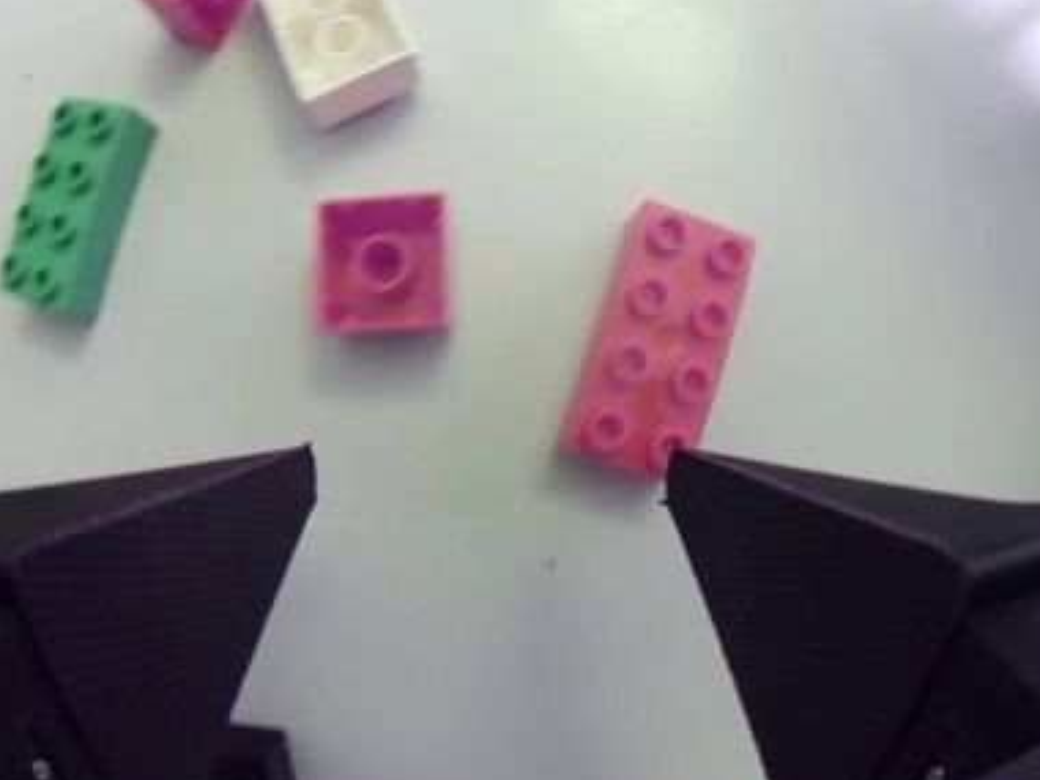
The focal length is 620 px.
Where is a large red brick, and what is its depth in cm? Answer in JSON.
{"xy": [655, 335], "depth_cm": 14.1}
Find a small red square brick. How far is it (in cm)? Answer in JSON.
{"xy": [379, 266], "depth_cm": 14.4}
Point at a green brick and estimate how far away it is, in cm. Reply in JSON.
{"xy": [75, 203], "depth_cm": 14.9}
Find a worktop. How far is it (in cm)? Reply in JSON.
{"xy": [885, 130], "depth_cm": 16.7}
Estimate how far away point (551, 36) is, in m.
0.172
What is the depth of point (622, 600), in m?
0.152
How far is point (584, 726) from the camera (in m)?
0.147
